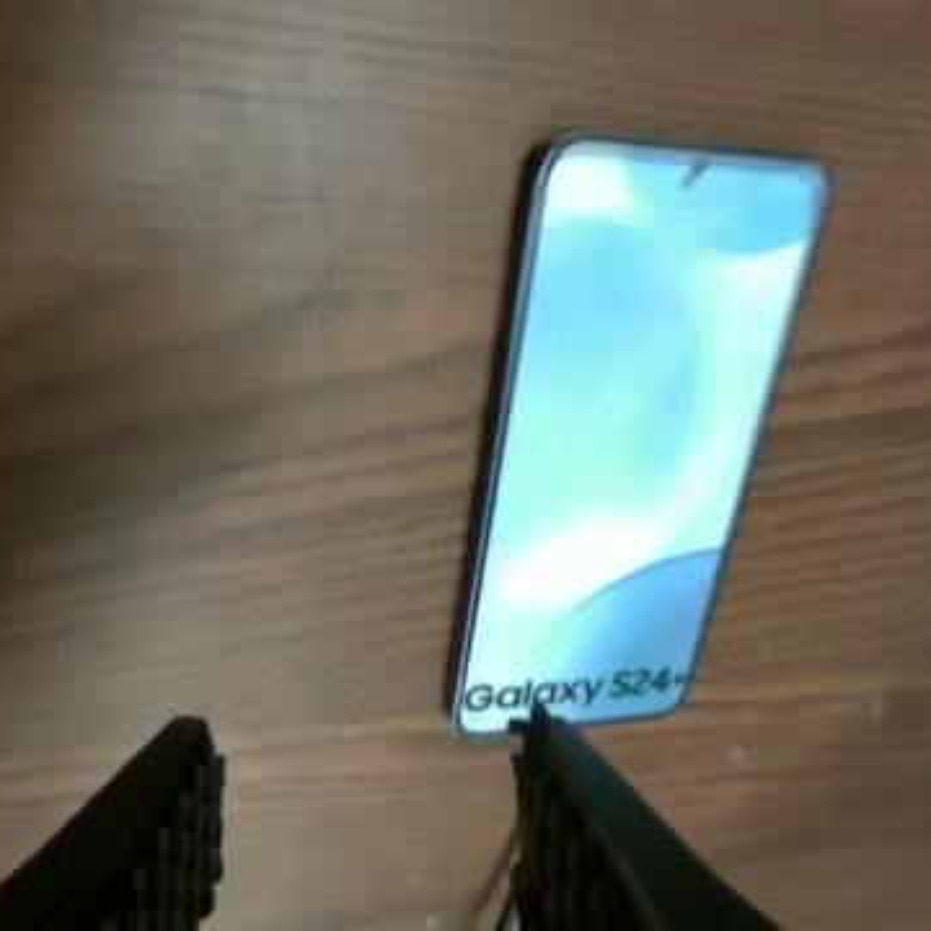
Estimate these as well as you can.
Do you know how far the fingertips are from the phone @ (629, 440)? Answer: 143mm
